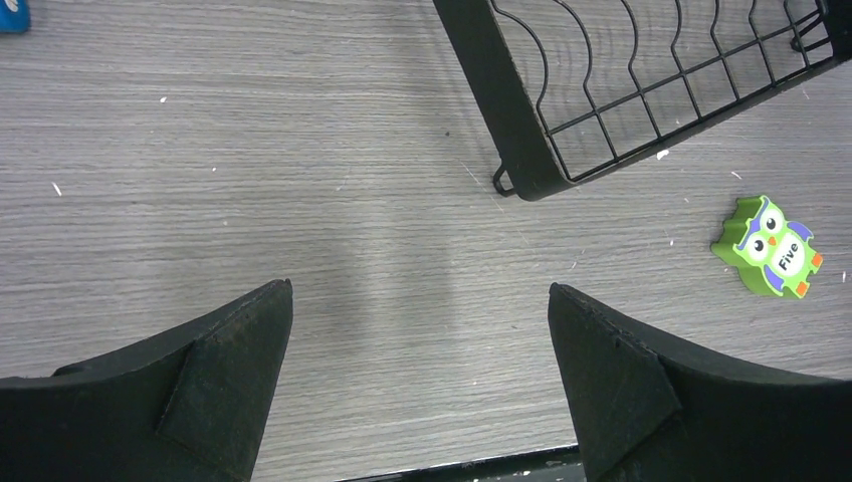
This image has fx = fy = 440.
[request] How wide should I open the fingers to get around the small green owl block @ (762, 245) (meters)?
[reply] approx. 0.072 meters
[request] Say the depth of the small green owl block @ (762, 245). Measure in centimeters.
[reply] approx. 29.6 centimeters
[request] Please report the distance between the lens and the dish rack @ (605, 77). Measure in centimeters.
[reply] approx. 29.5 centimeters
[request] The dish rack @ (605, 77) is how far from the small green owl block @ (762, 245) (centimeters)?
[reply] approx. 15.8 centimeters
